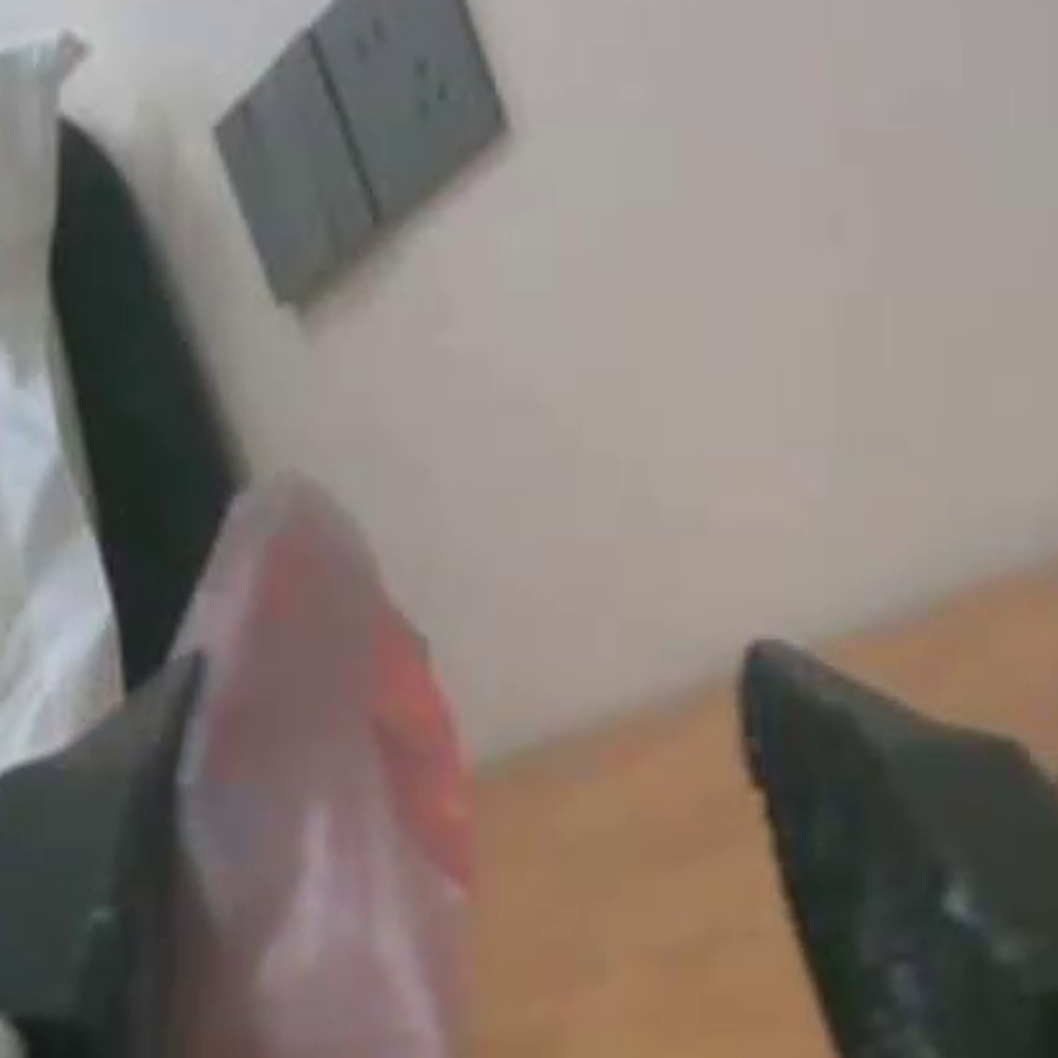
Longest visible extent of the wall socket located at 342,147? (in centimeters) The estimated length of the wall socket located at 342,147 is 17.1 centimeters.
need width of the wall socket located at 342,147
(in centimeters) The breadth of the wall socket located at 342,147 is about 10.4 centimeters.
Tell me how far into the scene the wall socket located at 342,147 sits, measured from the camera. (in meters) The range from the camera to the wall socket located at 342,147 is 0.690 meters.
